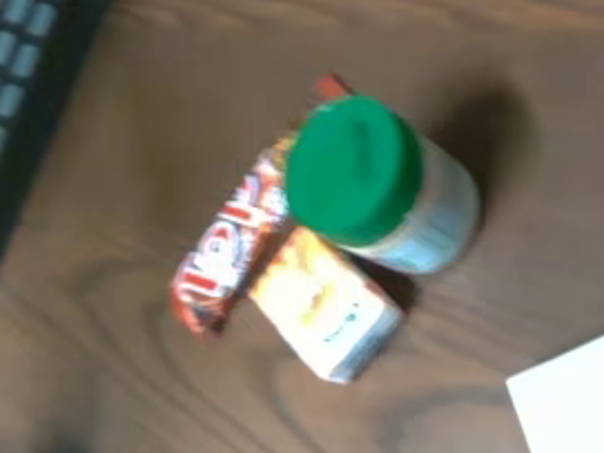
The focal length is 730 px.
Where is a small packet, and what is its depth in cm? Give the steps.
Location: (330, 311)
Edge pixels: (272, 264), (374, 354)
Apparent size = √((374 − 272)² + (354 − 264)²) = 136 px
Real size ≈ 7.7 cm
Distance = focal length × real size / apparent size = 730 × 7.7 / 136 = 41.3 cm
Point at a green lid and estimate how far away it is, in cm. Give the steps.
Location: (355, 157)
Edge pixels: (329, 236), (381, 106)
Apparent size = √((381 − 329)² + (236 − 106)²) = 140 px
Real size ≈ 6.2 cm
Distance = focal length × real size / apparent size = 730 × 6.2 / 140 = 32.3 cm
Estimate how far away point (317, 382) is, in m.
0.41
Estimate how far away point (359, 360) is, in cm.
38.0
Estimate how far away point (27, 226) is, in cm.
62.3
